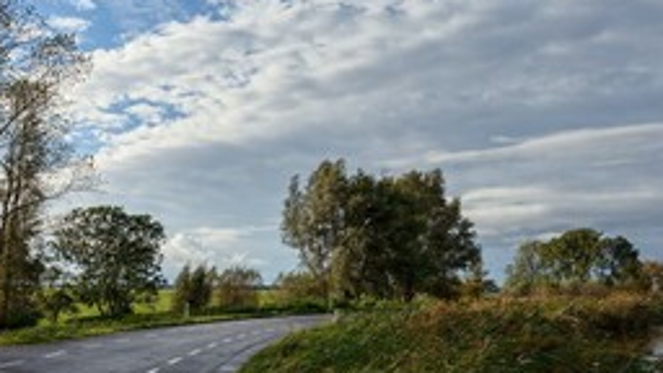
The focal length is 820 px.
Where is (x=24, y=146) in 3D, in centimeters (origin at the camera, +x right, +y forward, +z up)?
(-1525, 3902, 198)

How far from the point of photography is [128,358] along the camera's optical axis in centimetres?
2296

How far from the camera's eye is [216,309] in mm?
60293

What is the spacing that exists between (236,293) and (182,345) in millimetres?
37281

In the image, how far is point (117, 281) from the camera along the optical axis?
5655 centimetres

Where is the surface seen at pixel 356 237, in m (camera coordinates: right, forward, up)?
(1.60, 65.02, -3.98)

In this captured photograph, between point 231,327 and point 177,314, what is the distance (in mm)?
15866

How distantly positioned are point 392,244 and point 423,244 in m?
5.15

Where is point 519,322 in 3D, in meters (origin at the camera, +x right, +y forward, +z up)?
(3.53, 16.64, -2.65)

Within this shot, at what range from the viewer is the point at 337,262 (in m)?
64.4

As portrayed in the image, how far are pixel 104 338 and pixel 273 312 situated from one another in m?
28.0

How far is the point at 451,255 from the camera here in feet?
254

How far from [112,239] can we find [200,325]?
1680 centimetres

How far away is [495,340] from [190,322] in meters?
33.9

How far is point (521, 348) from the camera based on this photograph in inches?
568

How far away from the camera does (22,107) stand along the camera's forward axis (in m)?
37.3

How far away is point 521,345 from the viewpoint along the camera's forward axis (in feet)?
47.4

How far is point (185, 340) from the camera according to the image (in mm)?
30739
